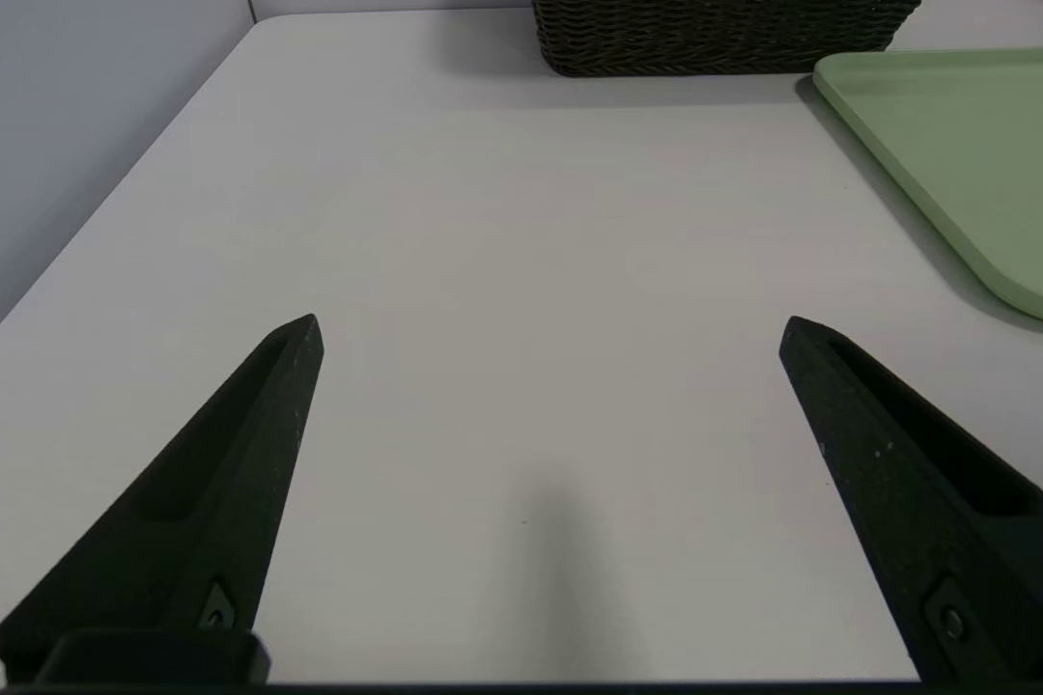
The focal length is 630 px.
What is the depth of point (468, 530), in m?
0.193
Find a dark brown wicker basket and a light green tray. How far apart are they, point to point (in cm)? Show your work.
Dark brown wicker basket: at (606, 37), depth ≈ 41.0 cm
Light green tray: at (984, 124), depth ≈ 36.5 cm
Difference across the image ≈ 22.9 cm
Depth difference = 41.0 - 36.5 = 4.5 cm
Straight-line distance = √(difference across the image² + depth difference²) = √(22.9² + 4.5²) = 23.3 cm
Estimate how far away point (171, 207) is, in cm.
33.3
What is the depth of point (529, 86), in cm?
42.7
